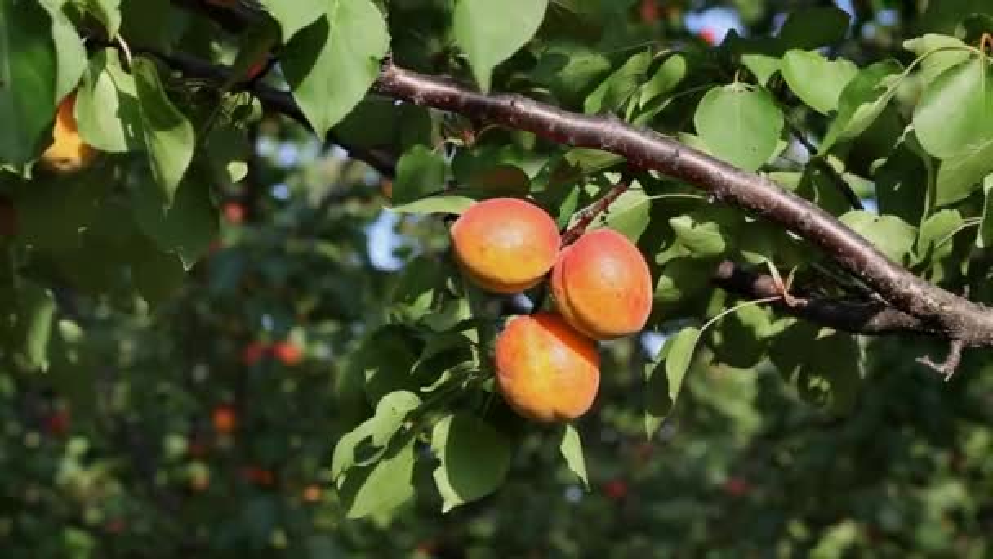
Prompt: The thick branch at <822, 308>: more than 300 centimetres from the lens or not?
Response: no

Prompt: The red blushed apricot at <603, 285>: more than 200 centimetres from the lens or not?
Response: no

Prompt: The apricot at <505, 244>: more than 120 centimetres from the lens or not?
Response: no

